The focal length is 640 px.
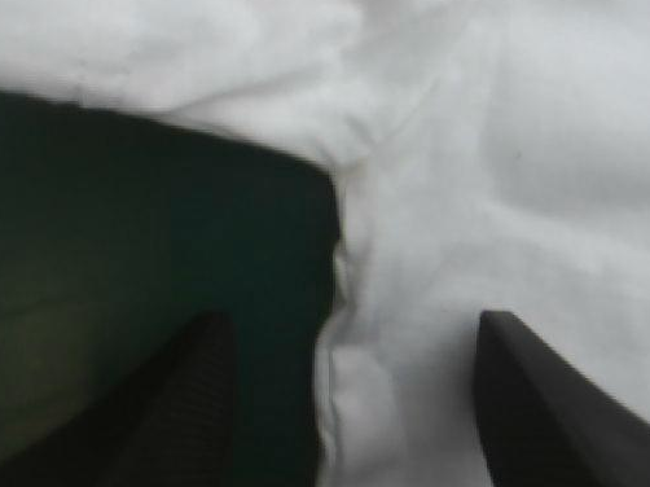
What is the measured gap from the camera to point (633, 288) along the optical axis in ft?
0.407

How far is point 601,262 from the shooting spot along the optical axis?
0.124 meters

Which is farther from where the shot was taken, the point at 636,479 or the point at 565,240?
the point at 565,240

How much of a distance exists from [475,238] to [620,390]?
0.135 ft

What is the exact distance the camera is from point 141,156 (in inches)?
4.81

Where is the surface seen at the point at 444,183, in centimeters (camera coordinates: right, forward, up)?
(2.3, 12.4, 1.2)

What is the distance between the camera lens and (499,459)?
10.7 cm

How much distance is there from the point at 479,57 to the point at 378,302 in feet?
0.171

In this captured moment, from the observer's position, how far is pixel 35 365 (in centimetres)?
12.5

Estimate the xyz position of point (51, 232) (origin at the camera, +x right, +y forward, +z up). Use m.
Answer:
(-0.051, 0.123, 0.002)

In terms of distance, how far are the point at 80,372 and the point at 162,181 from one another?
39mm

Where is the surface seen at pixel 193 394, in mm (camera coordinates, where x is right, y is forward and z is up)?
(-19, 98, -22)

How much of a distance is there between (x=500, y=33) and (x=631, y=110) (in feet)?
0.097

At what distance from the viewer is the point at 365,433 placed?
0.124 metres

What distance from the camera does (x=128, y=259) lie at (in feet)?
0.406

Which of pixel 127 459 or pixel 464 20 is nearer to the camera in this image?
pixel 127 459

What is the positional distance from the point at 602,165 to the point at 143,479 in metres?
0.097

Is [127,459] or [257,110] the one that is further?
[257,110]

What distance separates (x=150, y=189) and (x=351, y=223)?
39 millimetres

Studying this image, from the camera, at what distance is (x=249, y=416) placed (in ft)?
0.414

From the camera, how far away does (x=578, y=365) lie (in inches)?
4.97
